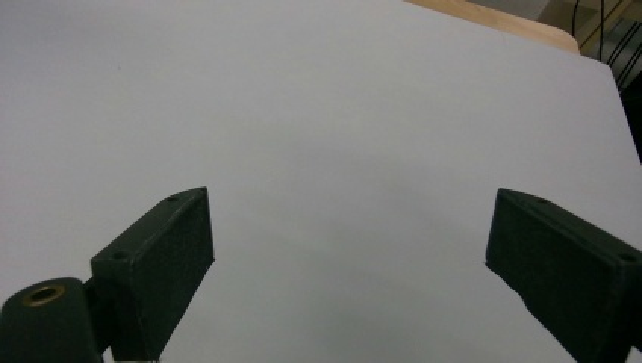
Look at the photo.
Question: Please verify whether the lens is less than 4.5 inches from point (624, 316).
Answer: Yes

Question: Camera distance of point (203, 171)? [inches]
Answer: 7.0 inches

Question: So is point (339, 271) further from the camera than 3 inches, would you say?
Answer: Yes

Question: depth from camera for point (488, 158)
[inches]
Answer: 8.2 inches

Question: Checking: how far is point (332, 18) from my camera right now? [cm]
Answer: 28.7 centimetres

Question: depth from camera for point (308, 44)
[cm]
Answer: 25.9 centimetres

